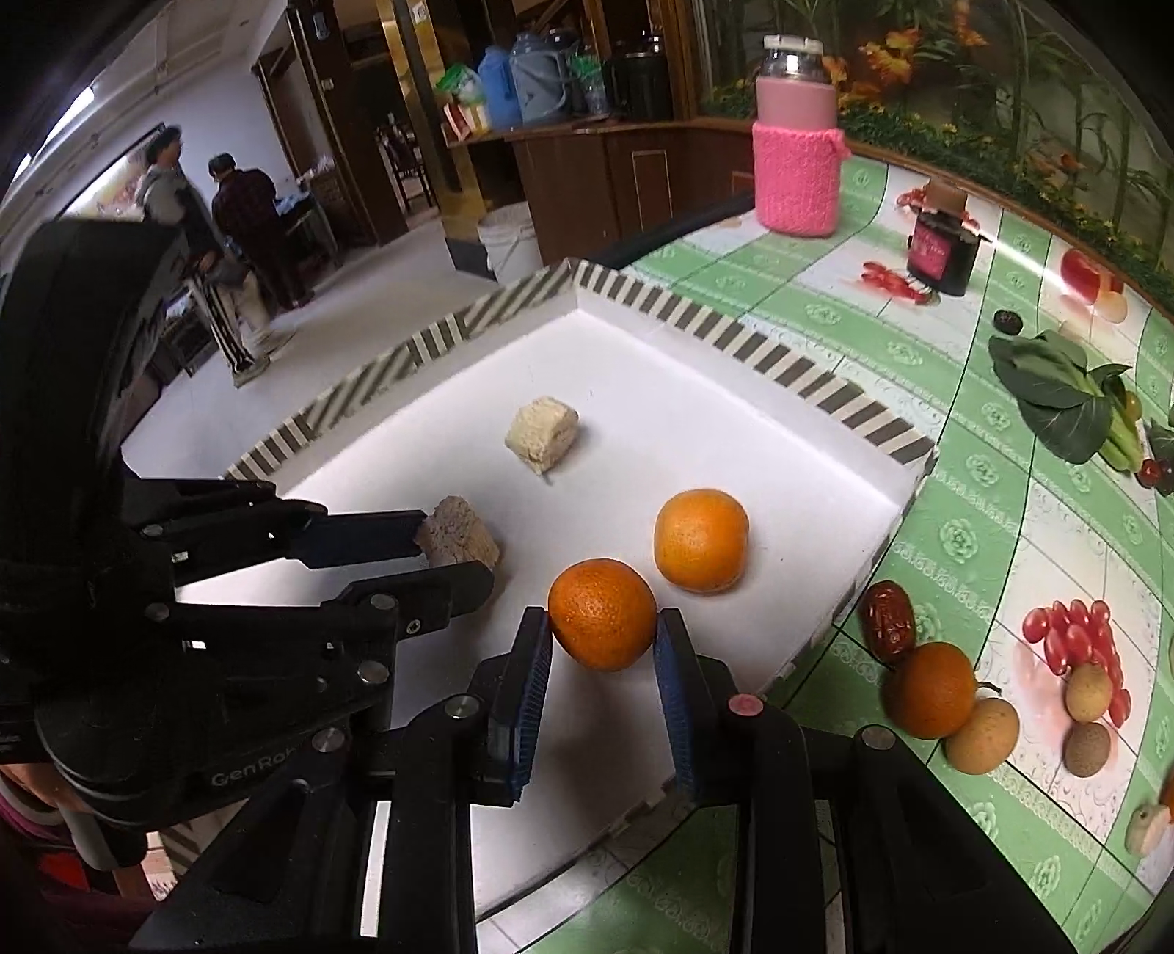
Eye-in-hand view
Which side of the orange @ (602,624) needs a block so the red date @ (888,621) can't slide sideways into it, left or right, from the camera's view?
right
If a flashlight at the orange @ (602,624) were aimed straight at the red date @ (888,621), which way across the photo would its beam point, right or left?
right
